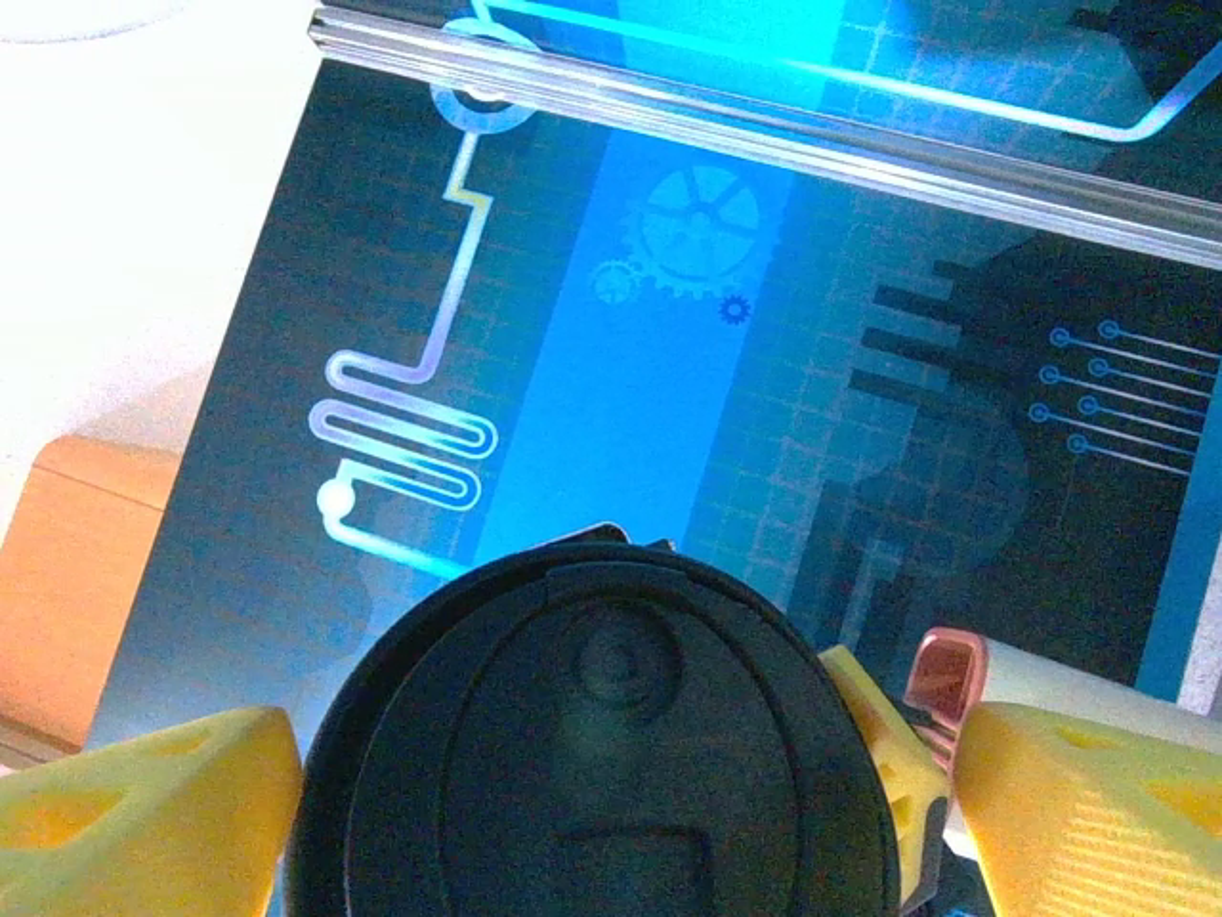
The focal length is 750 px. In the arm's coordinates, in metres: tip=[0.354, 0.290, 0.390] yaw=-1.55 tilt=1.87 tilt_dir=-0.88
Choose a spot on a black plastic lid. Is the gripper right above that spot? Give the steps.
Black plastic lid: at (596, 730)
Going straight down, the gripper lands at: (624, 744)
Offset right in the picture ~ 0.001 m
Offset up in the picture ~ 0.007 m
Picture right, in the arm's axes = (cos(yaw), sin(yaw)) = (cos(-1.55), sin(-1.55)) = (0.021, -1.000)
Picture up, in the arm's axes = (-sin(yaw), cos(yaw)) = (1.000, 0.021)
Move = offset right * picture right + offset up * picture up = 0.001 * (0.021, -1.000) + 0.007 * (1.000, 0.021) = (0.007, -0.001) m
Target = tip + move = (0.354, 0.290) + (0.007, -0.001) = (0.361, 0.289) m
Distance to move = sqrt(0.007**2 + (-0.001)**2) = 0.007 m
Lined up (within 0.02 m)? 0.007 < 0.02, so yes
